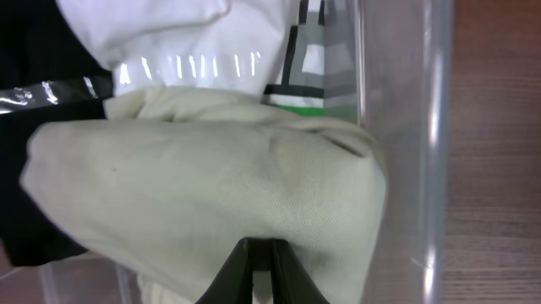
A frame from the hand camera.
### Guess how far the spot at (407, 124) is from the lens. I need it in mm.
Estimated at 211 mm.

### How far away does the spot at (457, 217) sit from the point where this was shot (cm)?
22.2 cm.

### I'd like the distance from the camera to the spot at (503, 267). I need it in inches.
Looks like 8.9 in.

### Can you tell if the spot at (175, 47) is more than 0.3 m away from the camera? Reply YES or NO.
NO.

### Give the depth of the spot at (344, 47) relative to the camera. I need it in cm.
Around 16.7 cm.

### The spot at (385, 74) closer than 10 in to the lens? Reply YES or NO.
YES.

